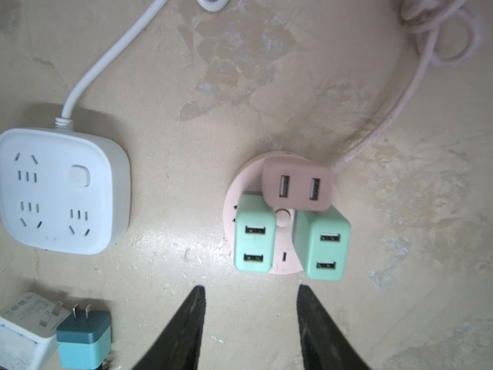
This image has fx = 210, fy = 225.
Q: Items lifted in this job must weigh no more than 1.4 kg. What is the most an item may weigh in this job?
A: An item may weigh at most 1.4 kg.
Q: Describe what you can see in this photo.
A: A white power strip and a round pink one lie on a worn, patchy surface, with mint and pink USB chargers sitting on the pink one. More plugs are bunched in the lower left corner, and two dark gripper fingers reach in from the bottom edge.
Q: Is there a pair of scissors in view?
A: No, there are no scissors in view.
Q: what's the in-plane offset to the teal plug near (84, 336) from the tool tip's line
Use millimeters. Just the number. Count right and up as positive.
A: -165, -134
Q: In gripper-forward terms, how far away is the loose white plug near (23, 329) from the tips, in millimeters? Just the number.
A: 60
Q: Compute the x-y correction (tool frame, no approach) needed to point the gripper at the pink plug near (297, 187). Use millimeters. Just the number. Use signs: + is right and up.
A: +28, +30
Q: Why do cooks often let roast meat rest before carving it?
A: Resting helps the meat keep more of its juices when it is cut.
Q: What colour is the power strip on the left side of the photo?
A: White.
